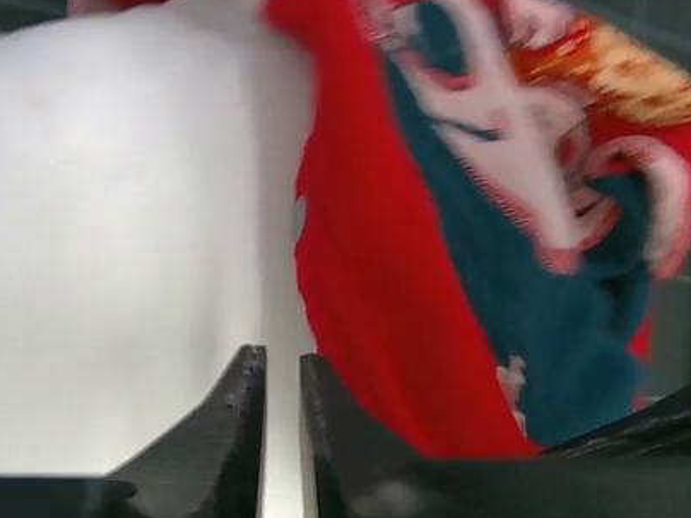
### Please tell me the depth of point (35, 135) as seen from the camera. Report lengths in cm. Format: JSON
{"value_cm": 21.0}

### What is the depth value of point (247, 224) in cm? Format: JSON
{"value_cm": 22.6}

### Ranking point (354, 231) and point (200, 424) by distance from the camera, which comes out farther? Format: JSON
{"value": "point (354, 231)"}

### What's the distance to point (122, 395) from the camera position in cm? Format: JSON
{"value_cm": 21.2}

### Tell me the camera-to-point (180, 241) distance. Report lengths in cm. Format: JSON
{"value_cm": 22.0}

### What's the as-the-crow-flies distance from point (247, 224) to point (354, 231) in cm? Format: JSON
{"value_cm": 4.8}

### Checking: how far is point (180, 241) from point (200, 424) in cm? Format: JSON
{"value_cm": 13.1}

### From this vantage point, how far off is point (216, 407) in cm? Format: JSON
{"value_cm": 10.4}

